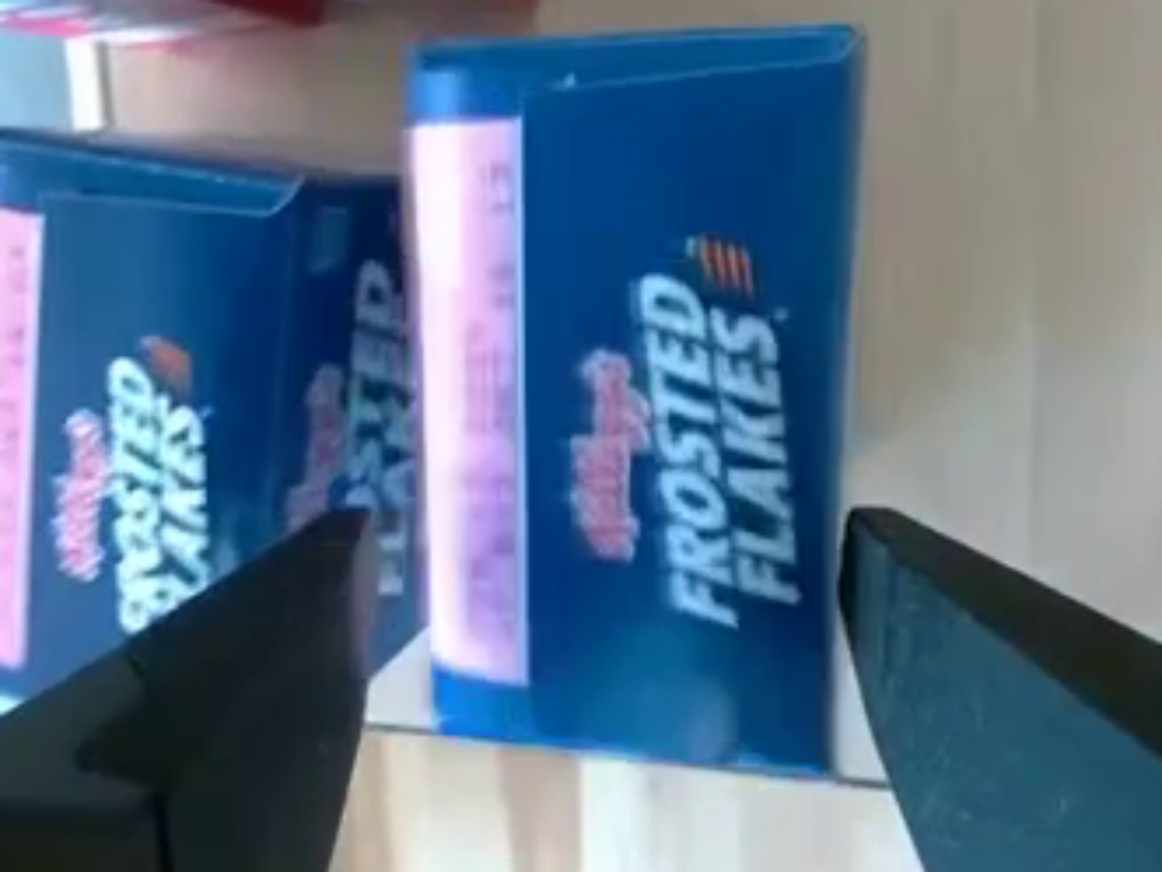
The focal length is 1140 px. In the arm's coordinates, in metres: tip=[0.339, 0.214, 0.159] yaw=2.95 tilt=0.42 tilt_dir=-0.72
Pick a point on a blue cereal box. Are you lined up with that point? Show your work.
Blue cereal box: at (642, 393)
Where the gripper would land: (627, 564)
Gap right in the picture ≈ 0.002 m
Gap up in the picture ≈ 0.017 m
Picture right, in the arm's axes = (cos(yaw), sin(yaw)) = (cos(2.95), sin(2.95)) = (-0.982, 0.190)
Picture up, in the arm's axes = (-sin(yaw), cos(yaw)) = (-0.190, -0.982)
Move = gap right · picture right + gap up · picture up = 0.002 · (-0.982, 0.190) + 0.017 · (-0.190, -0.982) = (-0.005, -0.016) m
Goal = tip + move = (0.339, 0.214) + (-0.005, -0.016) = (0.334, 0.198) m
Length of the move = √((-0.005)² + (-0.016)²) = 0.017 m
Lined up (within 0.02 m)? 0.017 < 0.02, so yes
